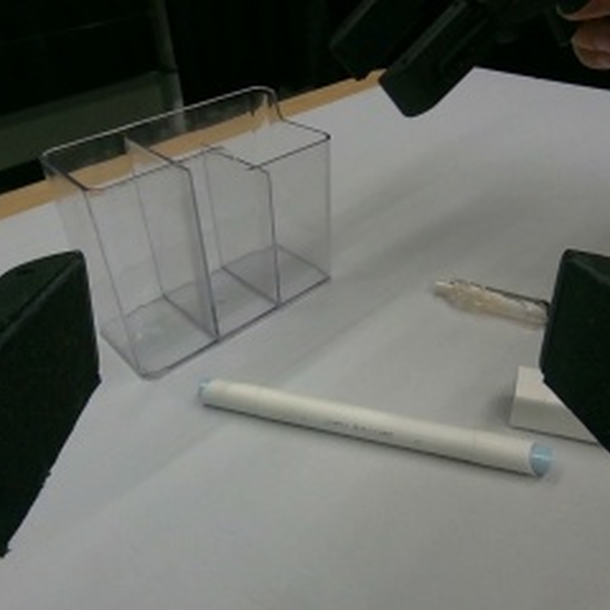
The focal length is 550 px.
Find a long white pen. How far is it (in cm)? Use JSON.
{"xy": [494, 451], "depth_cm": 21.1}
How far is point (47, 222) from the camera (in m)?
0.419
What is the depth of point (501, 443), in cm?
21.2
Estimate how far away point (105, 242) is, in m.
0.229
